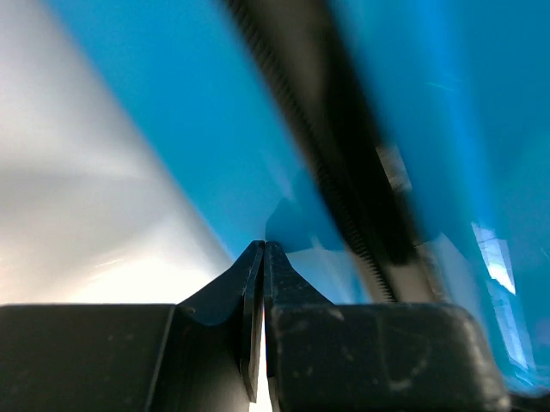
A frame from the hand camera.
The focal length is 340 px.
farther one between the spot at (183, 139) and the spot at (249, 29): The spot at (183, 139)
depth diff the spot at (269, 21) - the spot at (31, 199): -0.040m
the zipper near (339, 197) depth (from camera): 0.130m
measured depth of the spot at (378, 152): 0.116m
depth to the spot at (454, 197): 0.116m
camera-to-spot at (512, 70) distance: 0.087m
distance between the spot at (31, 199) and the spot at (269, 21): 0.119m
